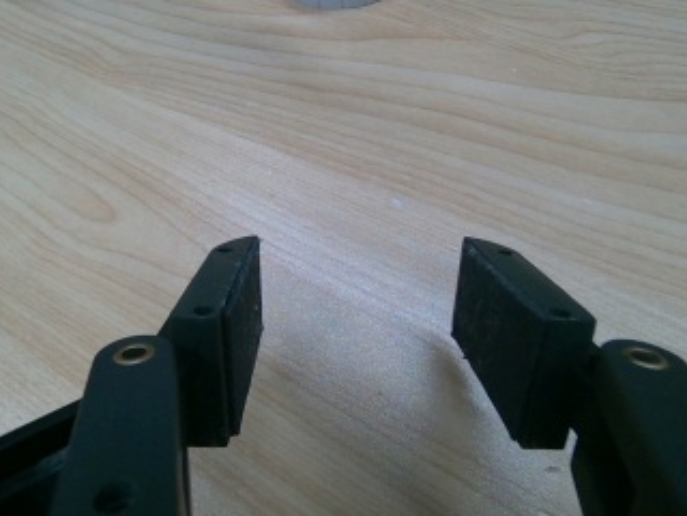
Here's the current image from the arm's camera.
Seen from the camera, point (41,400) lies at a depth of 4 inches.
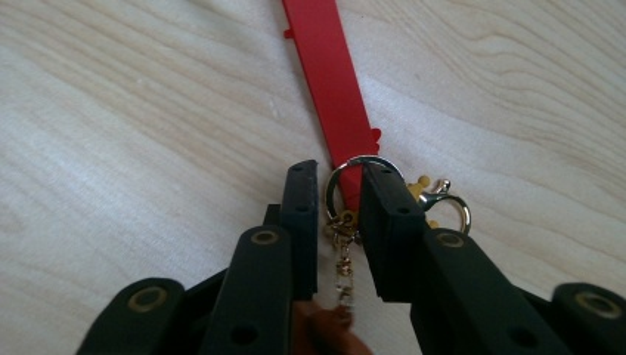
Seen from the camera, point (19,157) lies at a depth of 4 inches.
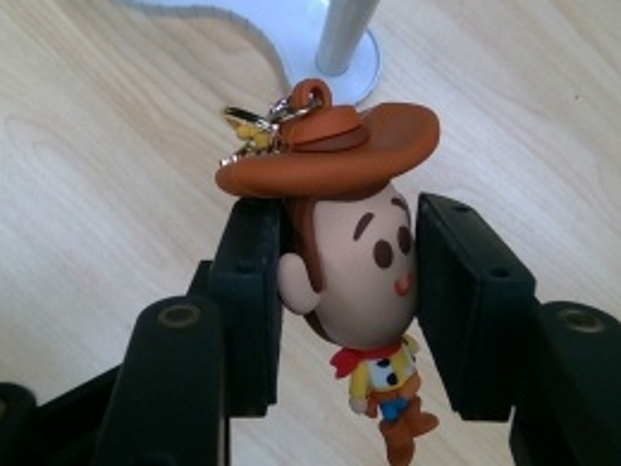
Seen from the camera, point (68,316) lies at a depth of 12 inches.
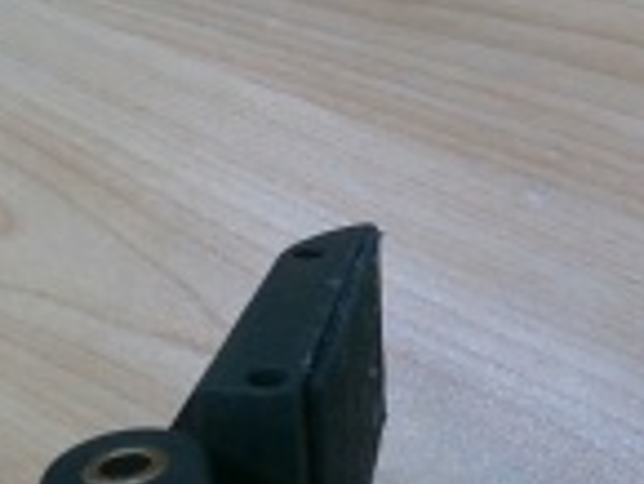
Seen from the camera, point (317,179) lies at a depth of 7 inches.
